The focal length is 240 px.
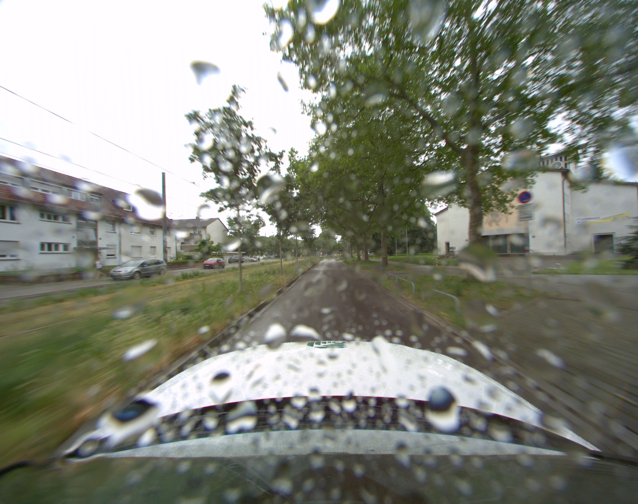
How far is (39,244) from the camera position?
20295 millimetres

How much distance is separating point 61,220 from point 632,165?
123 feet

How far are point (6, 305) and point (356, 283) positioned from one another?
41.7ft

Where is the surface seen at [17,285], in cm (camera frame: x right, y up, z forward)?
(-2000, -223, 1563)

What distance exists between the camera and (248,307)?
6248mm

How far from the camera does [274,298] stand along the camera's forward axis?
8.29 m

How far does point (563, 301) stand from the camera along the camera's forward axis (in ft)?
21.7

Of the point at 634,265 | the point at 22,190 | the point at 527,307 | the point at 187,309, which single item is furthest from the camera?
the point at 22,190

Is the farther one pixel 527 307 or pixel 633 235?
pixel 633 235

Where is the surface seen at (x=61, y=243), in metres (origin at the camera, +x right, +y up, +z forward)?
(-24.28, 0.63, 22.17)

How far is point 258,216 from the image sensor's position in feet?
28.5

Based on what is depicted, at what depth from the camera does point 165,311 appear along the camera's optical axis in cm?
399

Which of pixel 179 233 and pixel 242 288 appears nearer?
pixel 242 288

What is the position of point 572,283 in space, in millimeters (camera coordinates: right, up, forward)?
(9983, -1289, 9577)

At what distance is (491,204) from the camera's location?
51.0 ft

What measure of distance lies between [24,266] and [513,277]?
1354 inches

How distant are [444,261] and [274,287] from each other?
20.1 metres

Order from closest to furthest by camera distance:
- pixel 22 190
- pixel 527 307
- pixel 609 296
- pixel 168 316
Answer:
pixel 168 316
pixel 527 307
pixel 609 296
pixel 22 190

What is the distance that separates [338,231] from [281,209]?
25.3m

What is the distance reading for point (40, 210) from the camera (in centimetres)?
2057

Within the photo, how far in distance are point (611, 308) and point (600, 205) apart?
4680cm

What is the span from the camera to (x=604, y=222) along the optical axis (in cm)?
3562

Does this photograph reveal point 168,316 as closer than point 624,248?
Yes
